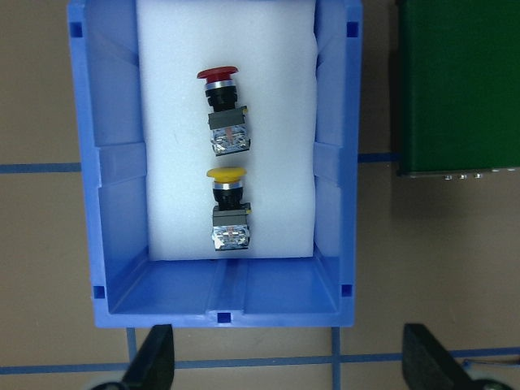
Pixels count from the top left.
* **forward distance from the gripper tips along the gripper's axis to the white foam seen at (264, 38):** 23 centimeters
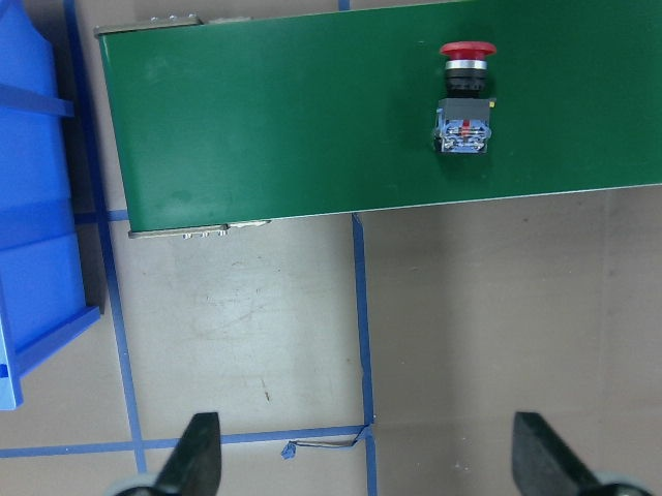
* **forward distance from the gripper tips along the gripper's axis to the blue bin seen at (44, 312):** 23 centimeters
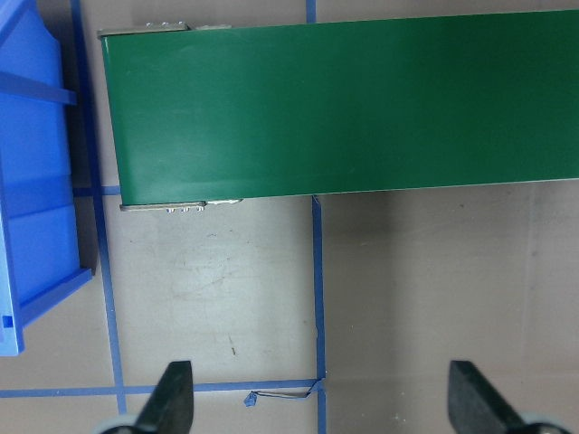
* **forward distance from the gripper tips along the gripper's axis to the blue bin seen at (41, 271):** 23 centimeters
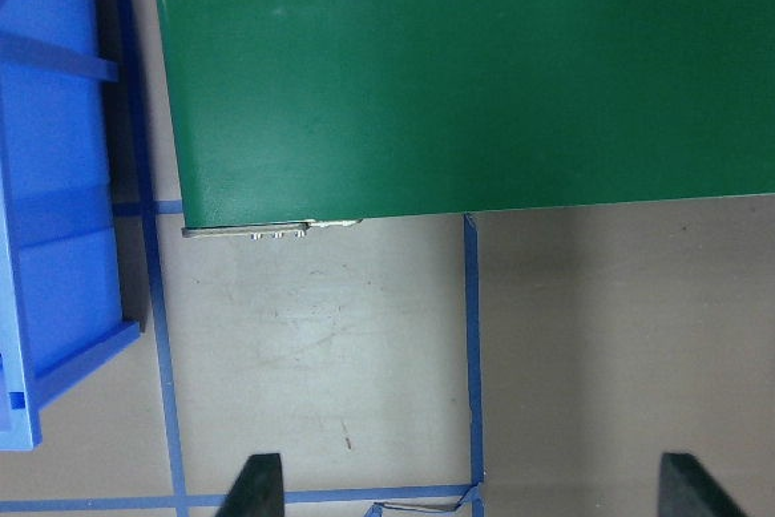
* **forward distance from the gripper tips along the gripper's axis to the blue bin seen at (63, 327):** 23 centimeters
